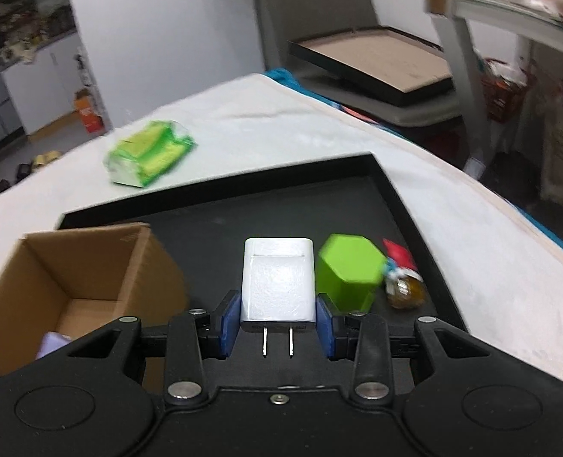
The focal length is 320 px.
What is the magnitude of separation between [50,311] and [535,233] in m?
0.54

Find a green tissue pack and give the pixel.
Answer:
(149,153)

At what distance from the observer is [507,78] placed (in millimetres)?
546

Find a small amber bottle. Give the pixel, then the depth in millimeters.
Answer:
[404,287], 246 millimeters

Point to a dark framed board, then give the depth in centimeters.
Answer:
(377, 63), 69.0 centimeters

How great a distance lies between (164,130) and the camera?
515 mm

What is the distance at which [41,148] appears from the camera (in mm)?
1894

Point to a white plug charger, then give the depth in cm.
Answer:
(277, 282), 13.0 cm

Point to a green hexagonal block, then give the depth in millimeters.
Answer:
[347, 273], 226 millimeters

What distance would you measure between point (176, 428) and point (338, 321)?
0.07 meters

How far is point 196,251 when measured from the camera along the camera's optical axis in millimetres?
337

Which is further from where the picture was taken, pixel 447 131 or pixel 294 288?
pixel 447 131

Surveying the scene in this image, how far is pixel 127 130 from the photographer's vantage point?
0.63 meters

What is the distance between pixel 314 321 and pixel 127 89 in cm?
165.5

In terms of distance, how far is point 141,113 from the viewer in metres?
1.48

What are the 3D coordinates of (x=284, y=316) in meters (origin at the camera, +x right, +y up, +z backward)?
(0.001, -0.034, -0.121)

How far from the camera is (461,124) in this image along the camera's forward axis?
62.1 centimetres

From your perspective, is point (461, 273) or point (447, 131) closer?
point (461, 273)

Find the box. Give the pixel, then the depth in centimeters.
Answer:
(99, 264), 24.9 centimeters

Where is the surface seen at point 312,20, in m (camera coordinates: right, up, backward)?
(0.091, 0.602, -0.782)

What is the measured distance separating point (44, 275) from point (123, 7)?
148.1 centimetres

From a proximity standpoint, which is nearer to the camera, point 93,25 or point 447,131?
point 447,131

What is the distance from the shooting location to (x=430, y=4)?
317mm
